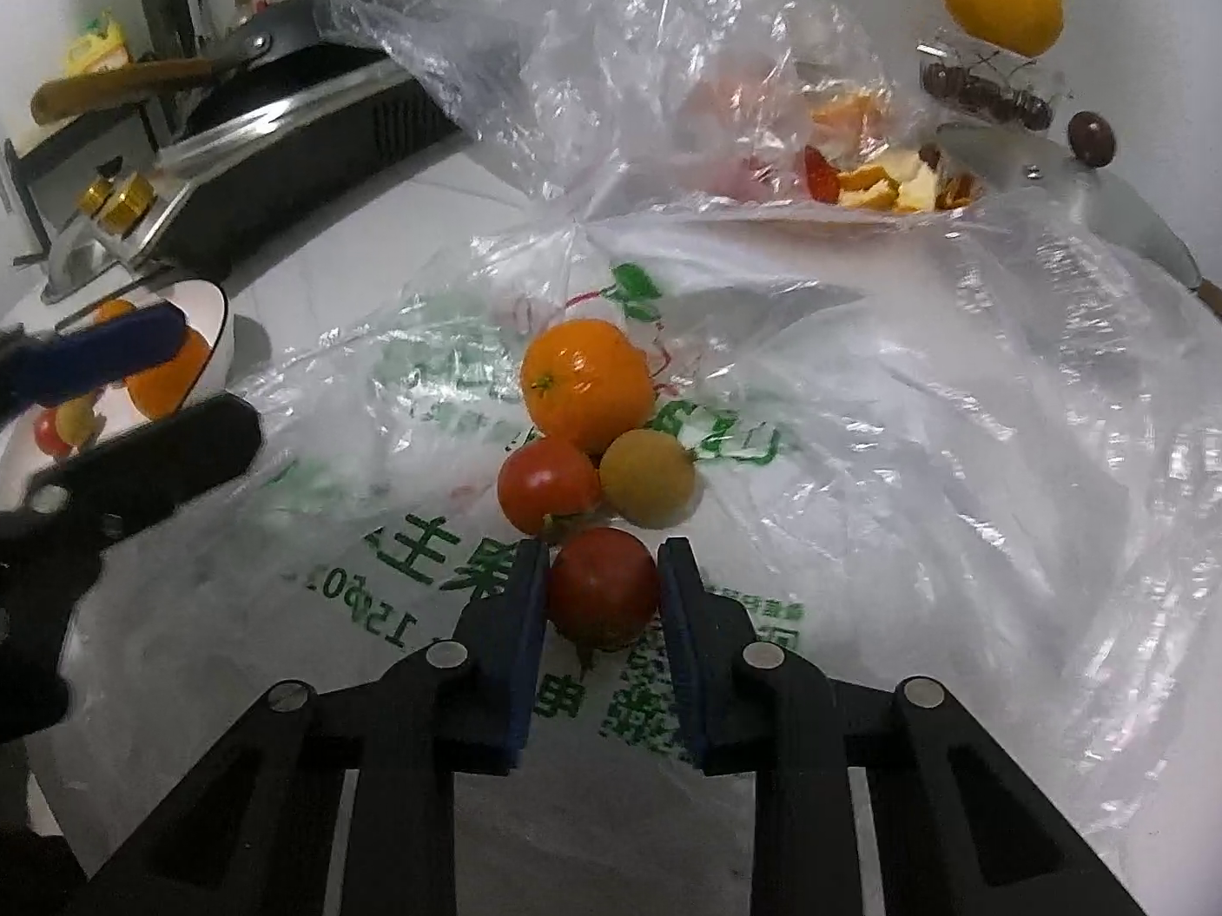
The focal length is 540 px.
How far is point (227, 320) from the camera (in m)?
0.192
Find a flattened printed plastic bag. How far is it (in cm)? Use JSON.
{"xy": [426, 540], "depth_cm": 15.3}
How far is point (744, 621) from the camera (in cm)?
9.2
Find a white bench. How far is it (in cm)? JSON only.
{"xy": [400, 227], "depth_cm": 29.9}
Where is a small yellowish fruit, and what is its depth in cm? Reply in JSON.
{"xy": [647, 478], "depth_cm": 14.1}
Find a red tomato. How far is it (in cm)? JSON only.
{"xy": [604, 587], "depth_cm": 11.1}
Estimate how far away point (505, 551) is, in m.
0.150
